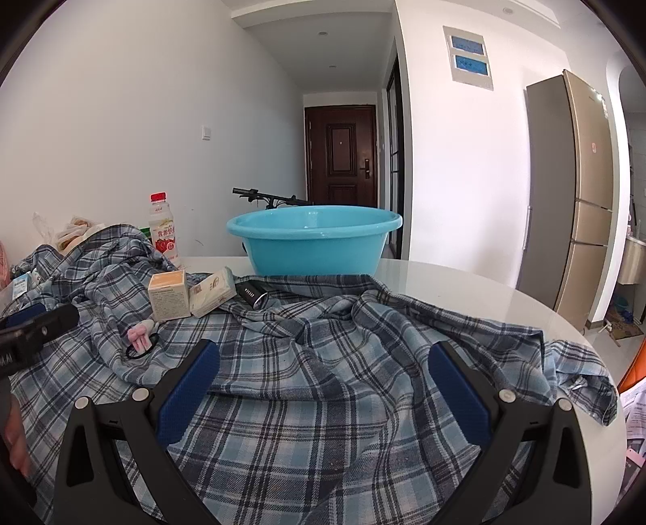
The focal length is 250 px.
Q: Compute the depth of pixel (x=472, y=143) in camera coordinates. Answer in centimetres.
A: 123.6
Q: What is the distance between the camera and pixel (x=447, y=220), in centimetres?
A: 146.7
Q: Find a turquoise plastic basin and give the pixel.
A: (x=315, y=238)
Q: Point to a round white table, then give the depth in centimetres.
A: (x=464, y=283), 42.3 centimeters
